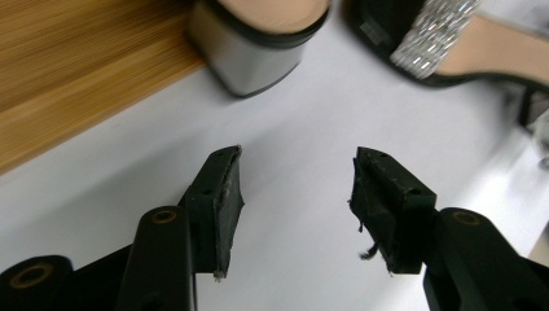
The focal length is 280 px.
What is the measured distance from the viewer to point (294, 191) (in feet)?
0.55

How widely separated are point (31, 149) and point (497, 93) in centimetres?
33.4

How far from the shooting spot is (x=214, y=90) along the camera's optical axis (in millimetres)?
163

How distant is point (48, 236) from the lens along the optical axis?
4.92 inches

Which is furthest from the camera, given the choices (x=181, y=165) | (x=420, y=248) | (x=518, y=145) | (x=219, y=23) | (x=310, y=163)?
(x=518, y=145)

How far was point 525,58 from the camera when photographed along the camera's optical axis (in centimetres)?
21.4

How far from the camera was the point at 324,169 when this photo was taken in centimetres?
17.6

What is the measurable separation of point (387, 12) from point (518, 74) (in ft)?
0.37

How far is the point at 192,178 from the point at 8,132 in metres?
0.08

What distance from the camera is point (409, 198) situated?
73 millimetres

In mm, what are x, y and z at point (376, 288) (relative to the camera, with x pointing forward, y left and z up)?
(171, -62, -81)

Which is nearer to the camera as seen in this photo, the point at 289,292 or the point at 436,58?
the point at 289,292

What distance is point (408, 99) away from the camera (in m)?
0.21

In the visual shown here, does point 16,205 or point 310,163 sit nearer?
point 16,205

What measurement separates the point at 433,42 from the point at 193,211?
0.610 feet

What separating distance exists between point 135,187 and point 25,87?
2.62 inches

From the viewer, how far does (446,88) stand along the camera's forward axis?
0.744 ft

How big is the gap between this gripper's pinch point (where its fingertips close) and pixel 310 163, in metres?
0.06

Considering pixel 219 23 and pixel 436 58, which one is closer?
pixel 219 23

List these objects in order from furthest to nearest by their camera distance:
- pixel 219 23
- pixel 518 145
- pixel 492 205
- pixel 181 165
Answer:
pixel 518 145 → pixel 492 205 → pixel 181 165 → pixel 219 23

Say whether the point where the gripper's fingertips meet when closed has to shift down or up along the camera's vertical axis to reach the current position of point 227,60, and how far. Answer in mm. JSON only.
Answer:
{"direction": "up", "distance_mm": 54}

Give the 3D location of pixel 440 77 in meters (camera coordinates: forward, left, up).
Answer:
(0.207, -0.123, 0.058)

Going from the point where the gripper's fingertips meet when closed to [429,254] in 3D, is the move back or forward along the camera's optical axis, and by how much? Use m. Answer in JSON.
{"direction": "back", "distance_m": 0.040}

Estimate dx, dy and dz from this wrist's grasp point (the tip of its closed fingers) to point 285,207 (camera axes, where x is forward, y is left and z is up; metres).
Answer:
(0.050, 0.003, -0.023)

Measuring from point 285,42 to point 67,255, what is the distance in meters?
0.14

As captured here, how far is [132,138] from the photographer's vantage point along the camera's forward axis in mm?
144

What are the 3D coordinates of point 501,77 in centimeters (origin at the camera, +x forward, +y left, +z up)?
(21.2, -17.3, 6.0)
